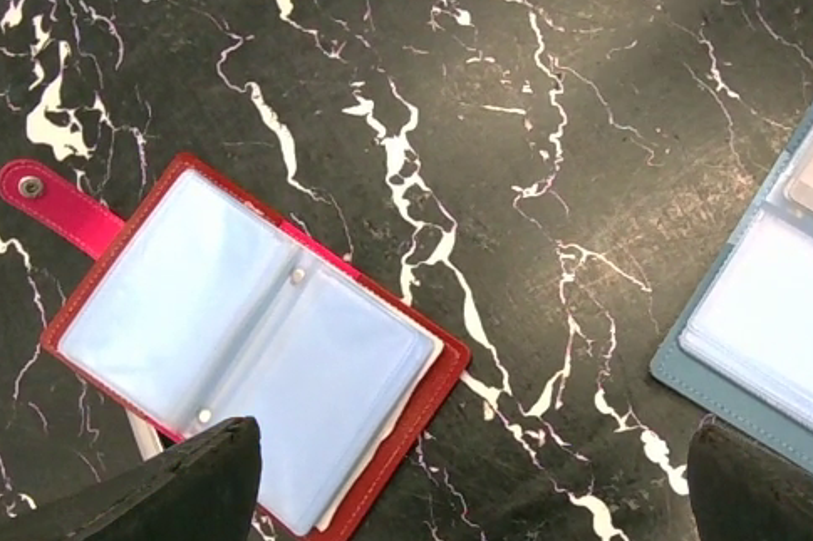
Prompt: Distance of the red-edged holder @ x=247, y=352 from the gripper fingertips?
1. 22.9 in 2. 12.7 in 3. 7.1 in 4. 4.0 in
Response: 3

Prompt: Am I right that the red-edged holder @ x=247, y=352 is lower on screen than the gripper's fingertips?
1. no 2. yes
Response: 1

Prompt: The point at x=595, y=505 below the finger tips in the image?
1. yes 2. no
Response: 1

